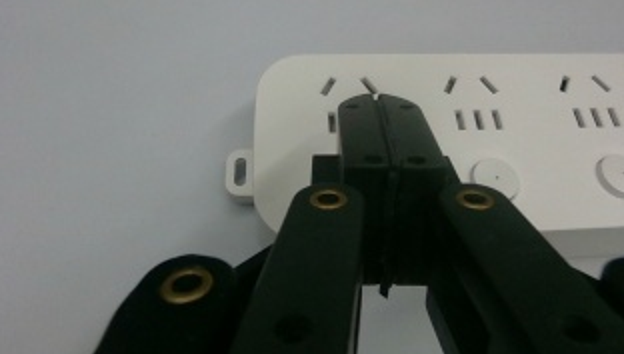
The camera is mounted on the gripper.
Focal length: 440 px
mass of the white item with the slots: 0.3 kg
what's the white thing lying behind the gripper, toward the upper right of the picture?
it's a white power strip with several sockets.
What depth does the camera see the strip located at (523, 141) at? Roughly is fine. Spell it out.
Fourteen centimetres
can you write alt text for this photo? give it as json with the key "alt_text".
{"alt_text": "a black robot gripper with its jaws closed in front of a white power strip on a pale surface"}
Could you estimate how far the spot at pixel (585, 299) is from the camera? Roughly is fine. Spell it out.
Five centimetres
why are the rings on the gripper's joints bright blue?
they're not blue, they're brass-coloured
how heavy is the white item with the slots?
its mass is 0.3 kg.
